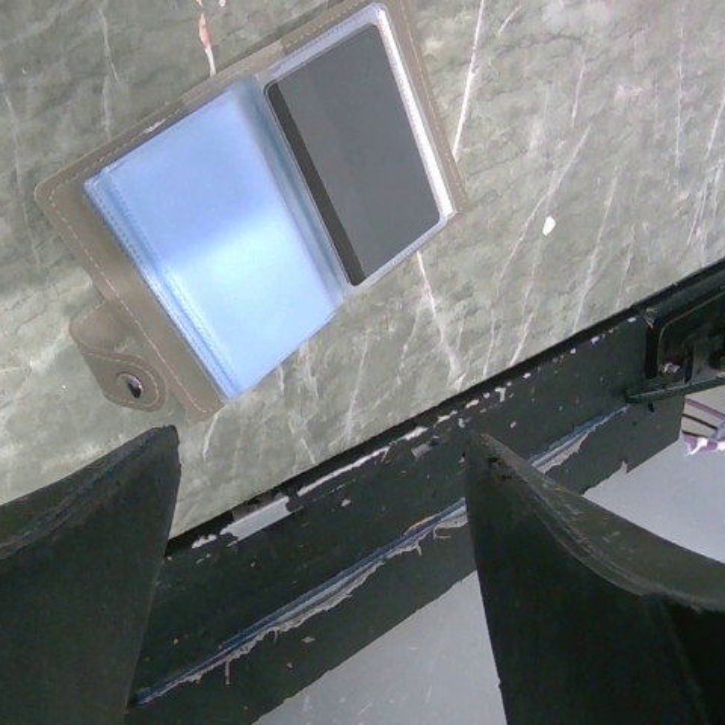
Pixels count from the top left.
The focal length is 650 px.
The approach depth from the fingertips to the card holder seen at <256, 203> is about 11 centimetres.
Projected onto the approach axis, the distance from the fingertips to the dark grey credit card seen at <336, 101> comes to 15 centimetres.
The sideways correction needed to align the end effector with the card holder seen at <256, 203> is 3 centimetres to the left.
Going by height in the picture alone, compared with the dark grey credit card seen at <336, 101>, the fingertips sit lower.
